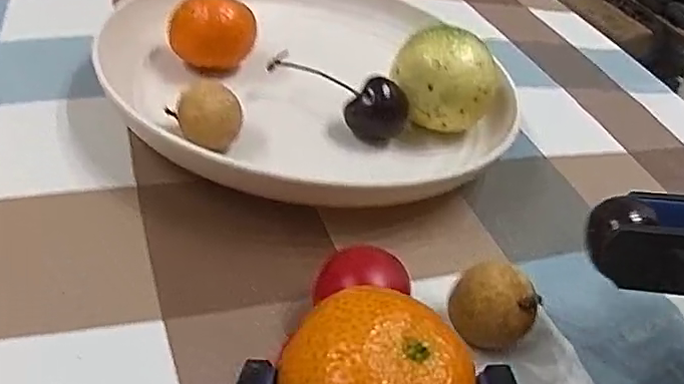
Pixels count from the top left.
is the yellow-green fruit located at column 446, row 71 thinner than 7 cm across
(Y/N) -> Y.
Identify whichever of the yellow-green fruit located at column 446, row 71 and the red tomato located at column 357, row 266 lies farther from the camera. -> The yellow-green fruit.
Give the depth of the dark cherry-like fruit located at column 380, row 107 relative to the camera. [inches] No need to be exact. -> Approx. 10 in.
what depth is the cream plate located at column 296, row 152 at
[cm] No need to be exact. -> Approx. 26 cm.
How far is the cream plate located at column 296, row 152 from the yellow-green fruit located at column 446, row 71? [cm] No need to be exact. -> Approx. 7 cm.
